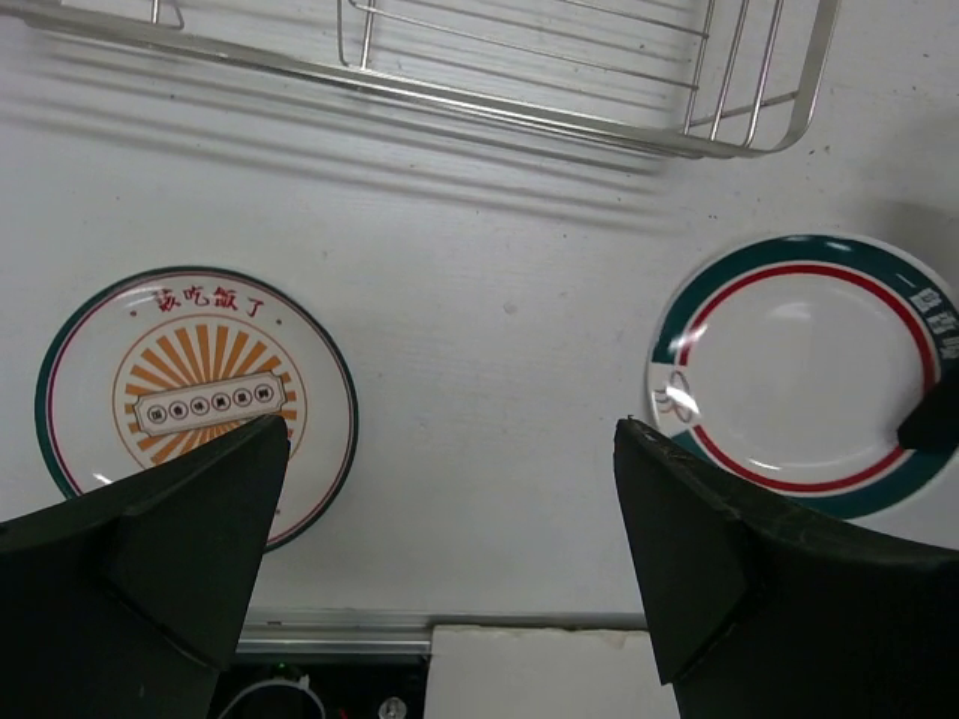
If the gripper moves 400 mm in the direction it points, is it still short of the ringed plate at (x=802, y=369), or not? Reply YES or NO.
NO
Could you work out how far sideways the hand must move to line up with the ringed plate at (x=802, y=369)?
About 24.3 cm to the right, I think.
